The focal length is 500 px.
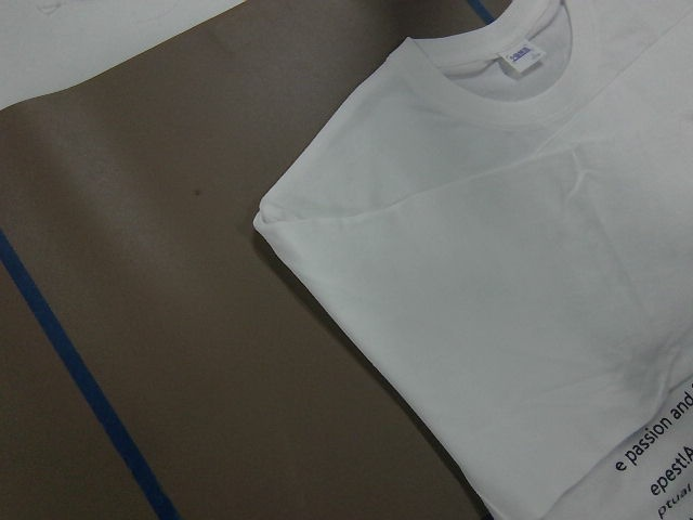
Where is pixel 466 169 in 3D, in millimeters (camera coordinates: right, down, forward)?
(88, -69, 374)

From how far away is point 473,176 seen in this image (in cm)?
37.2

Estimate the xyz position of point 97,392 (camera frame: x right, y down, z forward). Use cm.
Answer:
(-15.1, 7.9, 30.5)

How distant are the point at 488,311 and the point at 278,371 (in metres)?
0.15

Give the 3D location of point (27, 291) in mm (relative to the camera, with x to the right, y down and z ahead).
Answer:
(-201, 18, 316)

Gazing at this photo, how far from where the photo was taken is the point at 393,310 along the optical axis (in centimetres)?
33.8

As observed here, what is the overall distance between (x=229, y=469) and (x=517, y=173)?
28.4cm

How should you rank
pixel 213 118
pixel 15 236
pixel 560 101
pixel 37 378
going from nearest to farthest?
pixel 37 378, pixel 15 236, pixel 213 118, pixel 560 101

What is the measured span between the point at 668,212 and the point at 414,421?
252mm

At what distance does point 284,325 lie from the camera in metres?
0.33

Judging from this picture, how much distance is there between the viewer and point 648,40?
0.43 meters

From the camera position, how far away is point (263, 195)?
35.2cm

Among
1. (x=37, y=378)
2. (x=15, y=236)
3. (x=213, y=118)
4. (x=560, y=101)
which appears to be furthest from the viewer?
(x=560, y=101)

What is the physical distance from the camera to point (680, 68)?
422 millimetres

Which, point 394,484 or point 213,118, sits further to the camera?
point 213,118

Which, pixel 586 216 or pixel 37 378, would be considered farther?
pixel 586 216

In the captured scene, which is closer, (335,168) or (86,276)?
(86,276)

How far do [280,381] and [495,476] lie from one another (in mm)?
146

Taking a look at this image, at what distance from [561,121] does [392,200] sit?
154 mm

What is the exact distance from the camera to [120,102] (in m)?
0.36

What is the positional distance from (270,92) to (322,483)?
27.3cm

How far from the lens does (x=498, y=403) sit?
1.070ft

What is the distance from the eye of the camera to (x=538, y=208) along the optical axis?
1.215ft
